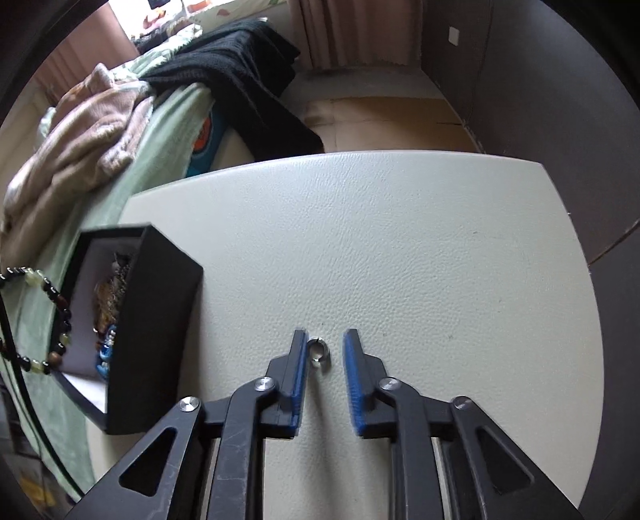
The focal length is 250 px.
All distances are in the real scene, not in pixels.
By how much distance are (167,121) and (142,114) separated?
0.282 ft

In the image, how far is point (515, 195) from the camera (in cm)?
14.0

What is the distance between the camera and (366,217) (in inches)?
5.94

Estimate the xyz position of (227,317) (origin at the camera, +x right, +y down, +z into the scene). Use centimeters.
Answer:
(-5.8, 2.6, 14.0)

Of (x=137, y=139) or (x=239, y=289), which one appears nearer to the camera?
(x=239, y=289)

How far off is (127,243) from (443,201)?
0.210m

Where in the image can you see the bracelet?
[60, 320]

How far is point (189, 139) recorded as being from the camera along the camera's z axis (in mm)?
340

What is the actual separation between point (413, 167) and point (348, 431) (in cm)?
17.7

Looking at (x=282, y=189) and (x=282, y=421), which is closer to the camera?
(x=282, y=421)

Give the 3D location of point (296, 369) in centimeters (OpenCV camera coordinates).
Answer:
(-1.0, 3.6, 8.8)

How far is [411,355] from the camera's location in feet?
0.387

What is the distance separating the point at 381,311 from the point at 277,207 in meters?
0.098

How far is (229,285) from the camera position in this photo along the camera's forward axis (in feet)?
0.486

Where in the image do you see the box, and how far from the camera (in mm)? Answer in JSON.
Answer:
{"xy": [160, 280], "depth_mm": 115}

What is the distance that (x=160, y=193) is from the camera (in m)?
0.196

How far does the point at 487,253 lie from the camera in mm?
129

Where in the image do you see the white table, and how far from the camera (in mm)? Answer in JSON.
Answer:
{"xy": [400, 240], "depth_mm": 142}

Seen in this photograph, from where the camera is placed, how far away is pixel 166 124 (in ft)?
0.958

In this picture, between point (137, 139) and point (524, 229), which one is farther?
point (137, 139)

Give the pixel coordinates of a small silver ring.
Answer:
(318, 351)
